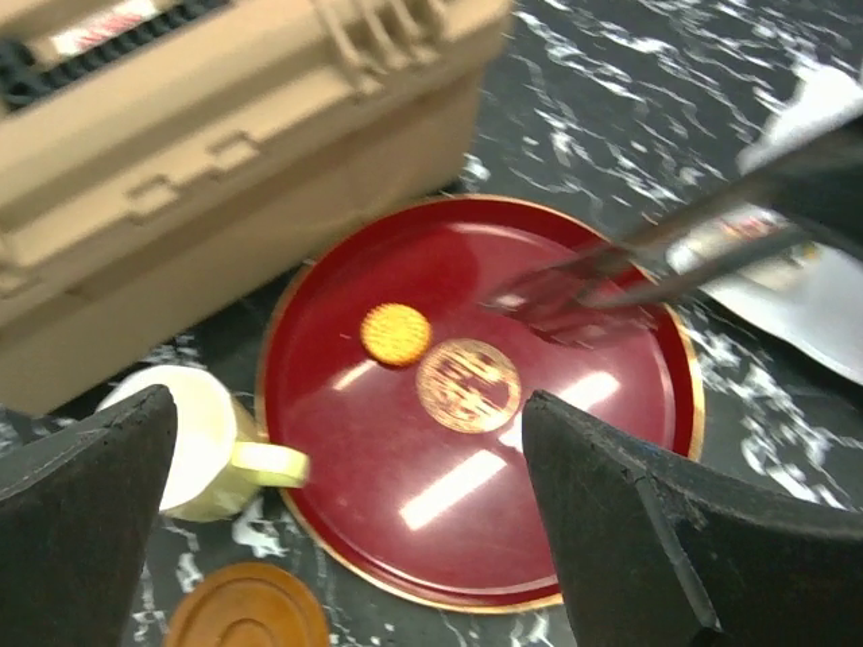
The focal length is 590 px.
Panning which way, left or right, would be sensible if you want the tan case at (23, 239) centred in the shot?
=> Left.
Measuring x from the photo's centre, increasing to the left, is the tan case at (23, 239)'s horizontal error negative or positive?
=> Positive.
